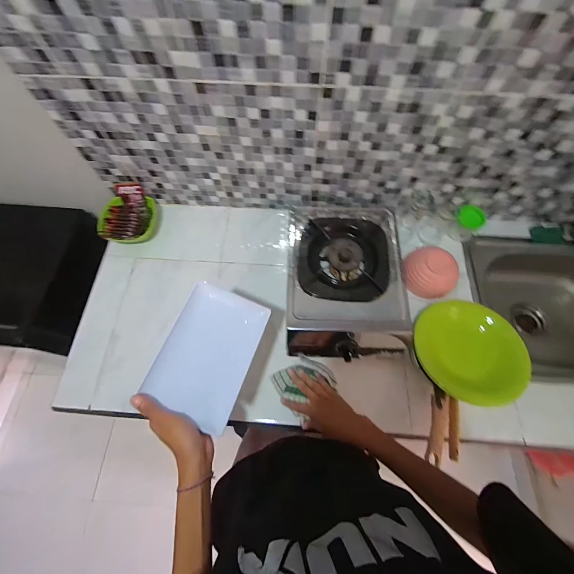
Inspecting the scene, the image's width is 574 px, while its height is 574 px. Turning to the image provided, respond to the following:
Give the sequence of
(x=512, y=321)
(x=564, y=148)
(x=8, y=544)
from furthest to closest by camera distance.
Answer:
(x=8, y=544) → (x=512, y=321) → (x=564, y=148)

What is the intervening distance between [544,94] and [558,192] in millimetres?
340

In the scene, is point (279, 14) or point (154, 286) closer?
point (279, 14)

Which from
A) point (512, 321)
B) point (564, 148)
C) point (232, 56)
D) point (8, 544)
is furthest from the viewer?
point (8, 544)

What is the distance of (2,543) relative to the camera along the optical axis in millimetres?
1247

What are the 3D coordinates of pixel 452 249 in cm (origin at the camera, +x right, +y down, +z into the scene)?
(46.1, -11.0, 82.0)

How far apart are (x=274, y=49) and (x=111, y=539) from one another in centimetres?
180.6

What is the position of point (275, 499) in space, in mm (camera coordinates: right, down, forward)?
(-15, 267, 398)

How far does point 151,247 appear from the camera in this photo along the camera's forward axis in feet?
2.817

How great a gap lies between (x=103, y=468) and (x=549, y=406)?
1.693 metres

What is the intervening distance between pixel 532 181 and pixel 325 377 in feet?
2.292

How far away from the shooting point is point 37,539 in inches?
50.44

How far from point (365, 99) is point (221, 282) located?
1.835ft

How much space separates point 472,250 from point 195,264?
2.589 ft

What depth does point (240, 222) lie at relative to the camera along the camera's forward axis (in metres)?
0.867

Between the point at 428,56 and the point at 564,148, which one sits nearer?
the point at 428,56

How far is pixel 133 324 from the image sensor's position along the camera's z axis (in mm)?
773

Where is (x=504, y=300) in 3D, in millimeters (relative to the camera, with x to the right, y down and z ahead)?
(694, 36, 951)

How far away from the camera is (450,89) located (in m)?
0.508

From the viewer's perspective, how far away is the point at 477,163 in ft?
2.203

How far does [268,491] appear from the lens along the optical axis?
1.373ft

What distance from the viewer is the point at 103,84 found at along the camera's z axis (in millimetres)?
547
